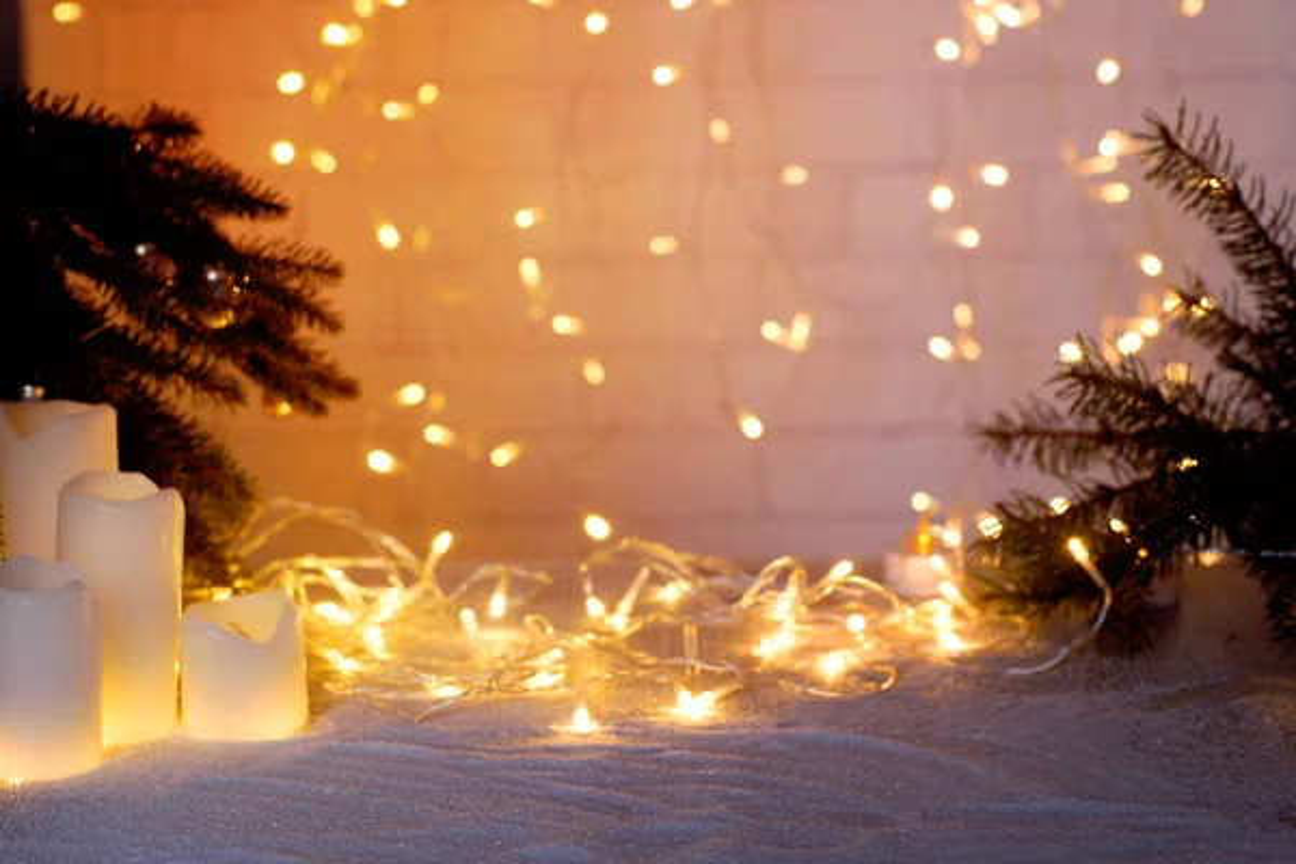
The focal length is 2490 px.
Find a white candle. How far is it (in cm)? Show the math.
Pixel: (130, 592)
Edge pixels: (113, 471), (150, 739)
Span in pixels = √((150 - 113)² + (739 - 471)²) = 271 px
True span ≈ 11.0 cm
Distance = focal length · true span / span in pixels = 2490 · 11.0 / 271 = 101.1 cm
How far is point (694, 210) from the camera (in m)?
1.43
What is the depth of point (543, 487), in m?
1.45
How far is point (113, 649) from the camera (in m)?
1.01
